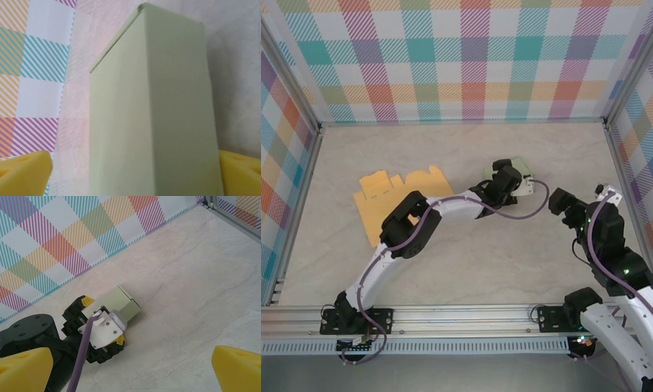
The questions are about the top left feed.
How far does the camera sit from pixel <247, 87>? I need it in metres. Measured from the camera, pixel <247, 87> is 0.091 metres away.
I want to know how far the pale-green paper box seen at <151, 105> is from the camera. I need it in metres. Relative to the camera, the pale-green paper box seen at <151, 105> sits at a depth of 0.069 metres.
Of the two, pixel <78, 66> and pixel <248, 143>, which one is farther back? Of pixel <78, 66> and pixel <248, 143>, the camera is farther from pixel <78, 66>.
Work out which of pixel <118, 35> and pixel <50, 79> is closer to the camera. Of the two, pixel <118, 35> and pixel <50, 79>, the one nearest the camera is pixel <118, 35>.
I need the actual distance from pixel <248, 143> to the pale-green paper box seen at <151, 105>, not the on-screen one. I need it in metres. Pixel <248, 143> and the pale-green paper box seen at <151, 105> sit about 0.065 metres from each other.
